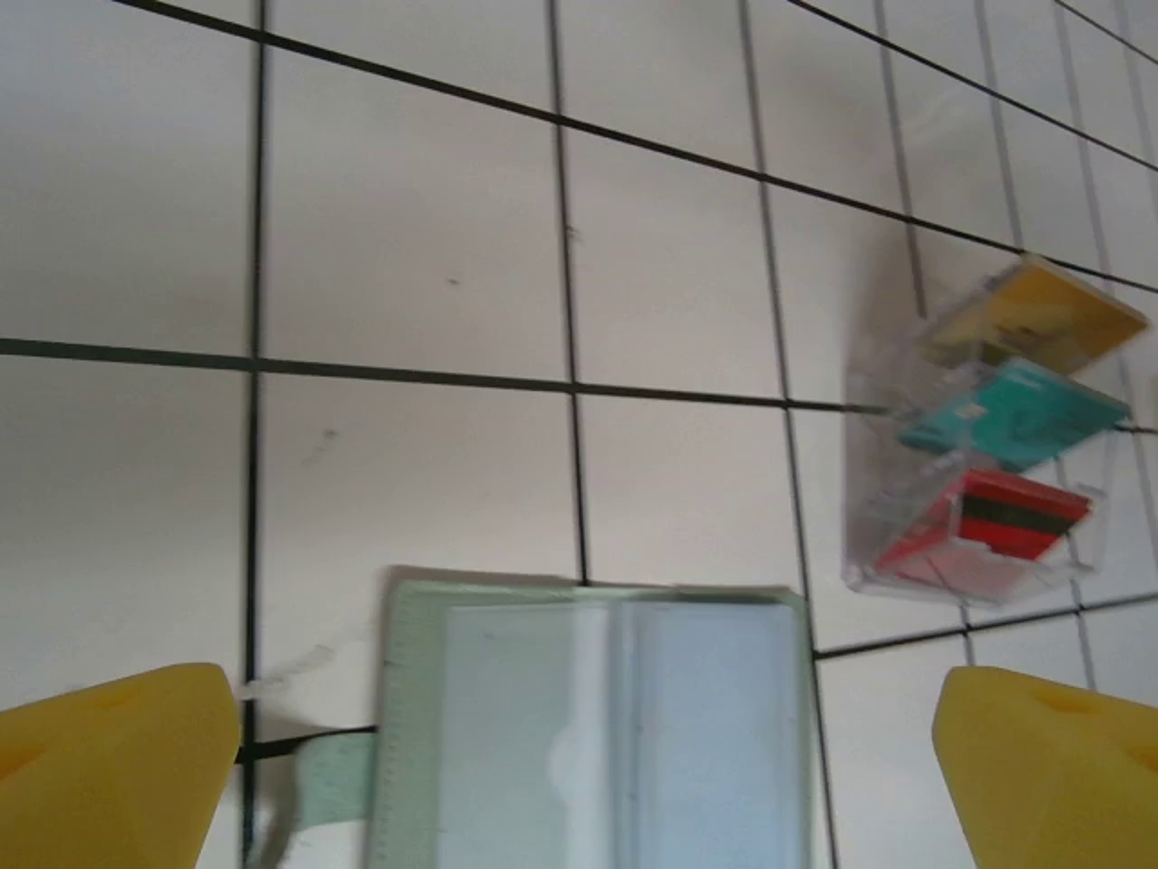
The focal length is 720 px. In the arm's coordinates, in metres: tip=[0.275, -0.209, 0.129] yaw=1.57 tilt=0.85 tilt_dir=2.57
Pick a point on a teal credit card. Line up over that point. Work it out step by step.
Teal credit card: at (1026, 415)
Where the gripper would land: (356, 648)
Error right in the image ≈ 0.240 m
Error up in the image ≈ 0.083 m
Image right, in the arm's axes = (cos(yaw), sin(yaw)) = (cos(1.57), sin(1.57)) = (0.001, 1.000)
Image up, in the arm's axes = (-sin(yaw), cos(yaw)) = (-1.000, 0.001)
Move = error right × image right + error up × image up = 0.240 × (0.001, 1.000) + 0.083 × (-1.000, 0.001) = (-0.083, 0.240) m
Target = tip + move = (0.275, -0.209) + (-0.083, 0.240) = (0.192, 0.031) m
Distance to move = √((-0.083)² + 0.240²) = 0.254 m
Already lined up (within 0.02 m)? 0.254 ≥ 0.02, so no
